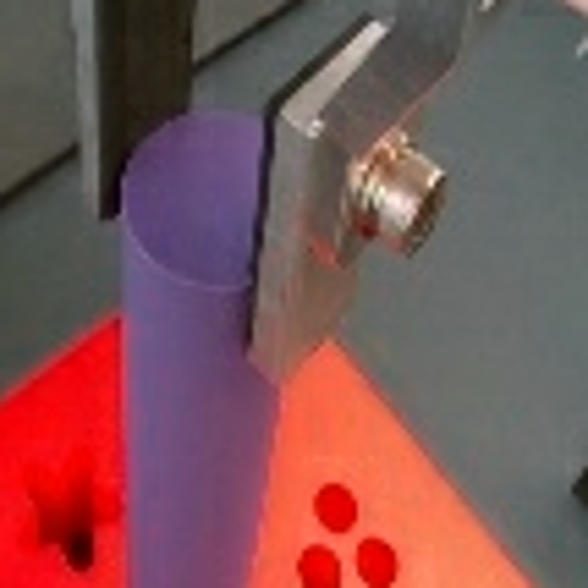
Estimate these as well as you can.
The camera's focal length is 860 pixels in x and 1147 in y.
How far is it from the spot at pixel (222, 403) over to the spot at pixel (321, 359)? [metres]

Straight-line distance, the spot at pixel (222, 403) to the spot at pixel (321, 359): 0.185m.

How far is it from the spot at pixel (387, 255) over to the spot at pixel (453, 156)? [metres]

Straight-line distance, the spot at pixel (387, 255) to the spot at pixel (453, 156): 0.069m.

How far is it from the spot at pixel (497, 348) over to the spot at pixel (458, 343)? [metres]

Straight-line distance, the spot at pixel (497, 348) to the spot at pixel (458, 343): 0.018m.

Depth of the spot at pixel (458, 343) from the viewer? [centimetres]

Measured from the camera, the spot at pixel (458, 343) is 41.9cm away.

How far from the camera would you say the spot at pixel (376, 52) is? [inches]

Seen from the camera, the spot at pixel (376, 52) lies at a depth of 4.8in.

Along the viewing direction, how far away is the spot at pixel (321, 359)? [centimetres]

In this image, the depth of the spot at pixel (321, 359) is roughly 33.5cm.

